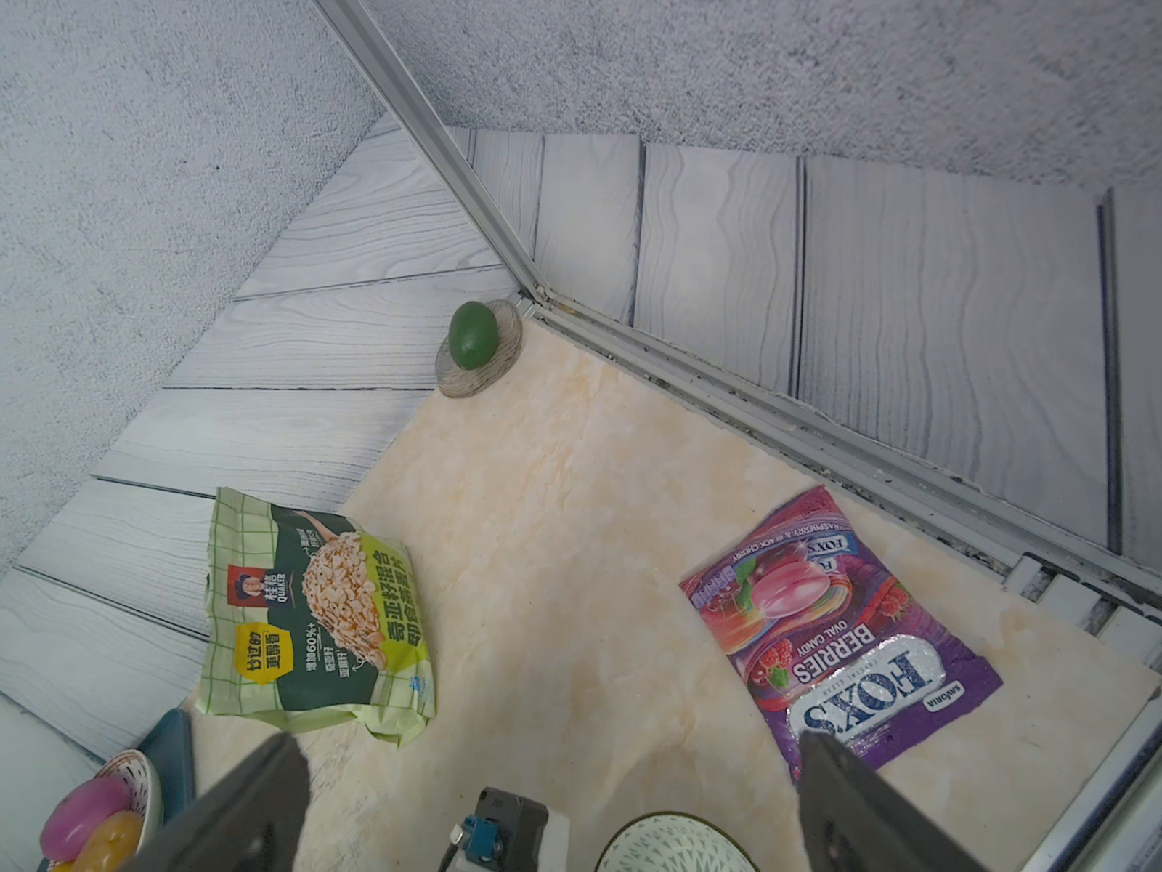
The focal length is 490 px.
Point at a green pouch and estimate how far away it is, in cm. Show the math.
Location: (314, 611)
Edge pixels: (310, 729), (334, 514)
Apparent size = √((334 − 310)² + (729 − 514)²) = 216 px
Actual size ≈ 19.2 cm
Depth = focal length × actual size / apparent size = 490 × 19.2 / 216 = 43.6 cm
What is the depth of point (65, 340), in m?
0.510
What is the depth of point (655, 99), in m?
0.364
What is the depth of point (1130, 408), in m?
0.253
